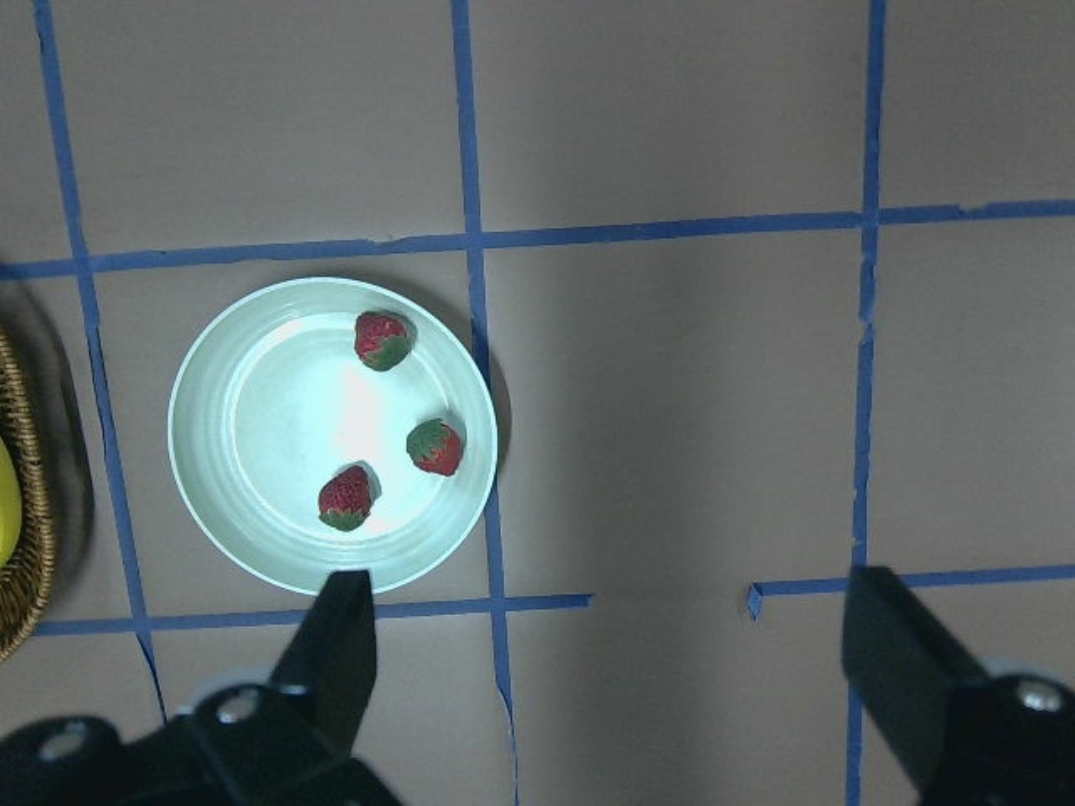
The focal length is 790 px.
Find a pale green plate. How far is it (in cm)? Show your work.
Pixel: (277, 407)
Edges: (168, 434), (496, 434)
Size in the image = 496 − 168 = 328 px
Actual size ≈ 19.5 cm
Distance from the camera = focal length × actual size ÷ size in the image = 790 × 19.5 ÷ 328 = 47.0 cm
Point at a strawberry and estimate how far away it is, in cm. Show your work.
Pixel: (434, 445)
Edges: (416, 428), (456, 469)
Size in the image = √((456 − 416)² + (469 − 428)²) = 57 px
Actual size ≈ 3.5 cm
Distance from the camera = focal length × actual size ÷ size in the image = 790 × 3.5 ÷ 57 = 48.5 cm
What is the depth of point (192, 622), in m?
0.519
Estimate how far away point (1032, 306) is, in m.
0.481
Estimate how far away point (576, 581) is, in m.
0.515
